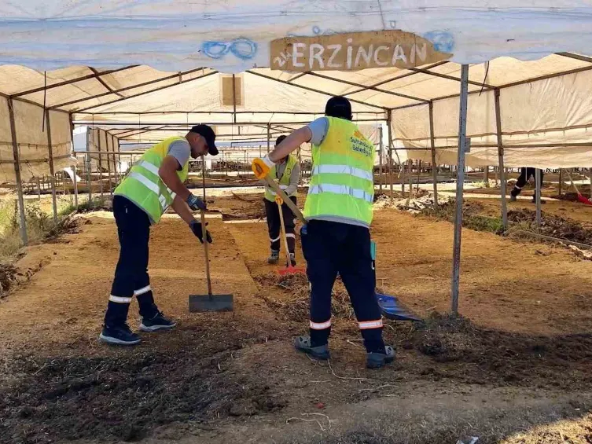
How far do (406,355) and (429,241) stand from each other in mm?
5631

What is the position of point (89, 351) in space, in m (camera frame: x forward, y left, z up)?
(3.80, 1.51, -0.95)

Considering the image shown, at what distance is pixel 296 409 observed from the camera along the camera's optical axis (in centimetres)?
285

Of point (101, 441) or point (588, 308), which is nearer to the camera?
point (101, 441)

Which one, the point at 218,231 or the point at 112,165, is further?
the point at 112,165

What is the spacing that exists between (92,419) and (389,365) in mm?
1848

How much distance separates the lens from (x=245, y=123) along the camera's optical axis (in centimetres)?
1399

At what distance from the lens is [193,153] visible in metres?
4.14

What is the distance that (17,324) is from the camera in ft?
14.3

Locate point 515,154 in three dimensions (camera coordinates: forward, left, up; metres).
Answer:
(8.85, -3.56, 1.10)

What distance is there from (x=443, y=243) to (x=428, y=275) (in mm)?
2434

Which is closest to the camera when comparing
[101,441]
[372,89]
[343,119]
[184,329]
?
[101,441]

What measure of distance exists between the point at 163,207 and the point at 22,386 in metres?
1.58

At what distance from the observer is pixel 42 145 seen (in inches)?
355

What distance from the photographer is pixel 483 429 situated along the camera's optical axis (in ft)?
8.68

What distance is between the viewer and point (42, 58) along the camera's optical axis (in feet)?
11.2

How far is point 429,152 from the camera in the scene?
11.7 meters

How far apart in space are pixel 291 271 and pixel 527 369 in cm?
325

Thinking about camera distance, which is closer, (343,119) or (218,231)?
(343,119)

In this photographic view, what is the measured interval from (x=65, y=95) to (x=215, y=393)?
7293mm

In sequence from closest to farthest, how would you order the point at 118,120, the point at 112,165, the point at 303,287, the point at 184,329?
the point at 184,329 < the point at 303,287 < the point at 118,120 < the point at 112,165

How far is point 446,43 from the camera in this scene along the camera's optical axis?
3.60 m

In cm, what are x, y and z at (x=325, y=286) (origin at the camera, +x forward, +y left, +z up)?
(347, -19, -42)
